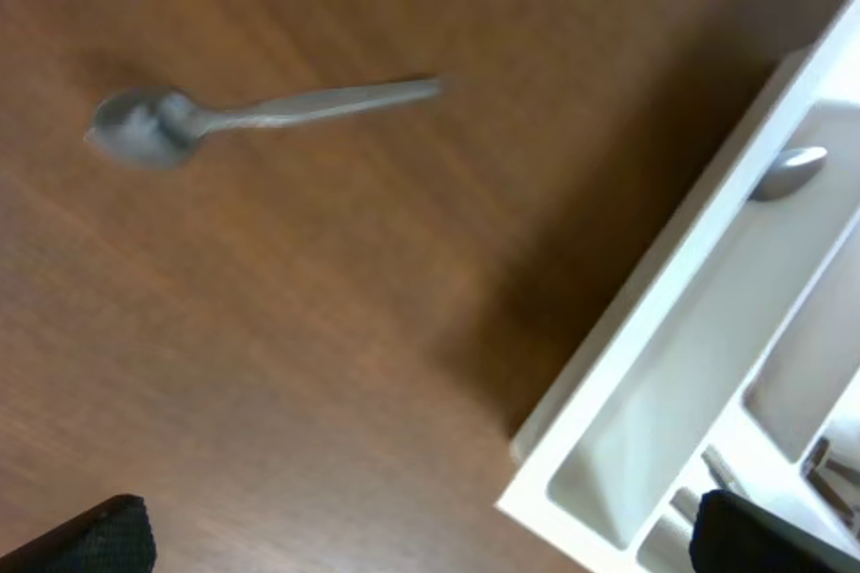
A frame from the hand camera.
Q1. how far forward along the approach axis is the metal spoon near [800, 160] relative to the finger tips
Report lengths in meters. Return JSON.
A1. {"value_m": 0.260}

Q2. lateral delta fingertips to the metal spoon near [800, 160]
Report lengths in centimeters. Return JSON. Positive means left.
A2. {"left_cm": -21.3}

